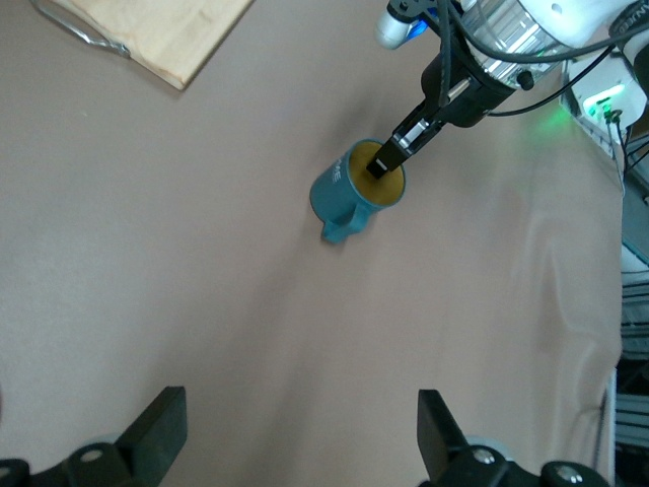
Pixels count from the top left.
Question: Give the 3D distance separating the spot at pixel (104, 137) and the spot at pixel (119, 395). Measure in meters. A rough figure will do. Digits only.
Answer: 0.25

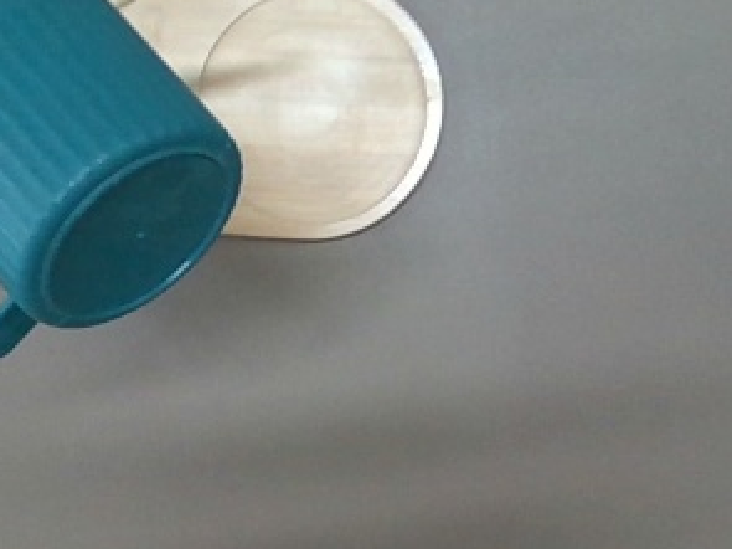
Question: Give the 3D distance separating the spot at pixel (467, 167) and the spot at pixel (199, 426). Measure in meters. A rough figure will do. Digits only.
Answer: 0.20

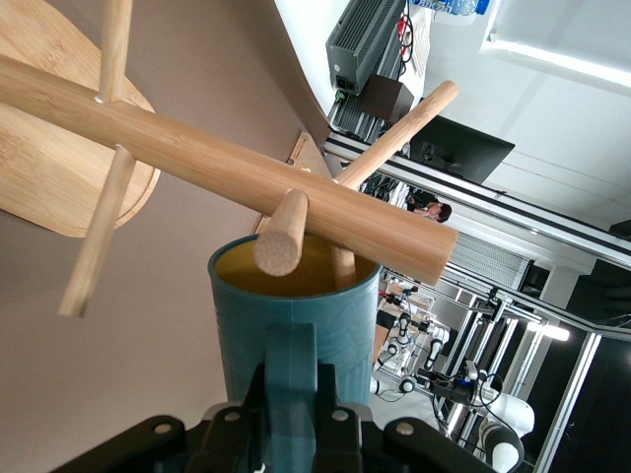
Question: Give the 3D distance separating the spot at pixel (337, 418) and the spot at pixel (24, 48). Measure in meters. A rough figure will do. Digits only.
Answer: 0.29

